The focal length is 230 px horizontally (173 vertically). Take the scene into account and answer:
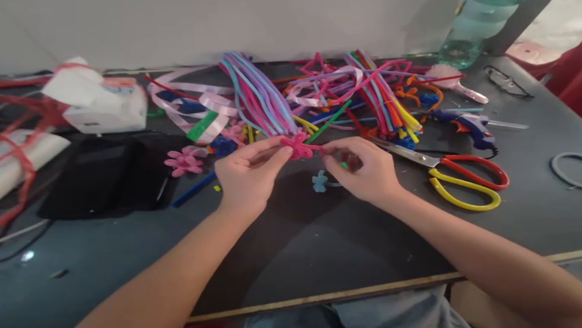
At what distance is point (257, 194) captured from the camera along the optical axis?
10.37 inches

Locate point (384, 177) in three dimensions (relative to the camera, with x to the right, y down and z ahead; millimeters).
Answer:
(109, 20, 251)

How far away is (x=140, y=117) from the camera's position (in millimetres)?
431

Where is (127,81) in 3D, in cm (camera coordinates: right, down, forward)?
(-27.5, -18.6, 46.7)

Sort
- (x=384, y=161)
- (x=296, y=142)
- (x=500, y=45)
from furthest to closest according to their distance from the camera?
(x=500, y=45) > (x=296, y=142) > (x=384, y=161)

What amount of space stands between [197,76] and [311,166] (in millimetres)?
465

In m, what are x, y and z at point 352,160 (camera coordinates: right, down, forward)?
(0.087, -0.007, 0.312)

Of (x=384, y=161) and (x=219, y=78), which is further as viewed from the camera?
(x=219, y=78)

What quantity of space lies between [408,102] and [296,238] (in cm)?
41.0

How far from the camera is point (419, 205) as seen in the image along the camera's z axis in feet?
0.791

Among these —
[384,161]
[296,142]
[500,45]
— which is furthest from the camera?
[500,45]

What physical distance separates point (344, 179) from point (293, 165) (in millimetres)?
111

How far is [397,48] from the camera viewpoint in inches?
20.75

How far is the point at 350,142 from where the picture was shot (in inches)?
10.75

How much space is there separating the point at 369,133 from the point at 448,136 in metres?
0.143

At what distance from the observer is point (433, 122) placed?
384 mm

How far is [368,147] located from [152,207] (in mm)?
311

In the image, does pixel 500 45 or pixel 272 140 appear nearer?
pixel 272 140

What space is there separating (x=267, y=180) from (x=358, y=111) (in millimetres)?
274

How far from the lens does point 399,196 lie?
0.248 meters

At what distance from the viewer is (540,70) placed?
89.9 centimetres

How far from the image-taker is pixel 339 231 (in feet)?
0.925
